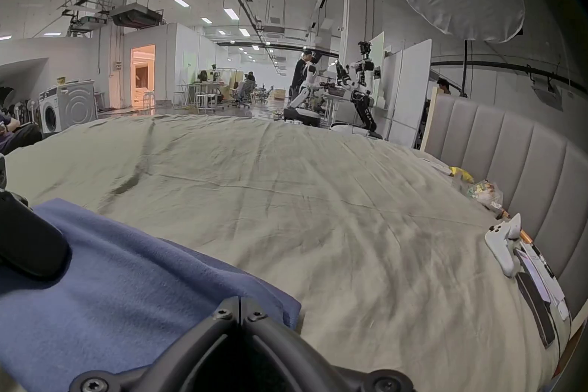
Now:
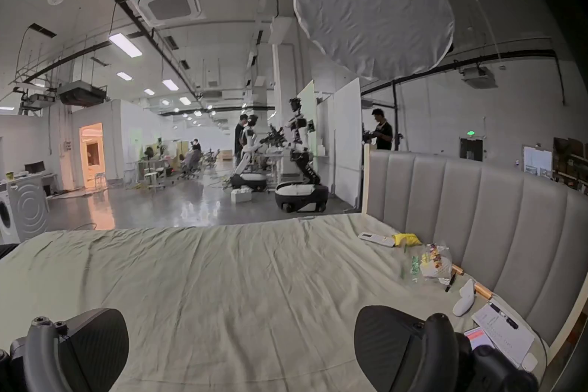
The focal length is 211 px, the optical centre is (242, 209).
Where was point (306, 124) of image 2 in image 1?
[372, 68]
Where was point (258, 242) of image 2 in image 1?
[327, 135]
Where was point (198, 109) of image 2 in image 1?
[256, 43]
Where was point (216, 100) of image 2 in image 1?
[277, 36]
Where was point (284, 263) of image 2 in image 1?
[355, 150]
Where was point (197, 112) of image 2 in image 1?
[255, 47]
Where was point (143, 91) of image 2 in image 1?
[200, 19]
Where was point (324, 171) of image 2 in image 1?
[380, 123]
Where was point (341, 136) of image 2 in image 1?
[404, 93]
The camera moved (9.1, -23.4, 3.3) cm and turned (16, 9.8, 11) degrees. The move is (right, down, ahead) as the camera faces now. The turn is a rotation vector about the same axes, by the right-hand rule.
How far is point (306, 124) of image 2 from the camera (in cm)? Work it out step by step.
Match in image 1: (372, 68)
Lens distortion: too large to triangulate
Depth by eye ~ 239.8 cm
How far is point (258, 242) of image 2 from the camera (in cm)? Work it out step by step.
Match in image 1: (327, 135)
Lens distortion: too large to triangulate
Depth by eye ~ 80.9 cm
